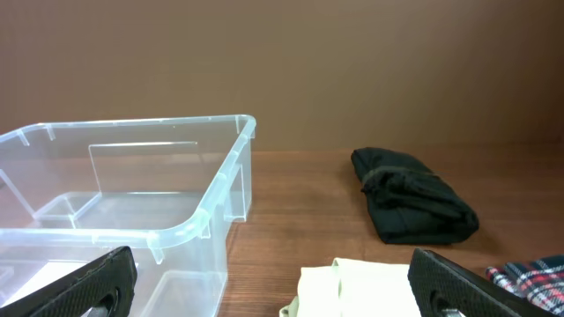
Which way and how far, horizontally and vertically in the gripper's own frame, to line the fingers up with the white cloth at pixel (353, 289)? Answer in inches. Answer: right 2.3, down 4.5
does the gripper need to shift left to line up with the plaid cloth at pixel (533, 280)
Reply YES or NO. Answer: NO.
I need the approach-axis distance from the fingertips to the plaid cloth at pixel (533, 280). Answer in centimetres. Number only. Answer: 11.5
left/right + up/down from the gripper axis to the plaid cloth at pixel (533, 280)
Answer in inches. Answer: right 8.9, down 5.3
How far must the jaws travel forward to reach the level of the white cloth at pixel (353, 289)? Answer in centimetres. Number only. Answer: 8.8
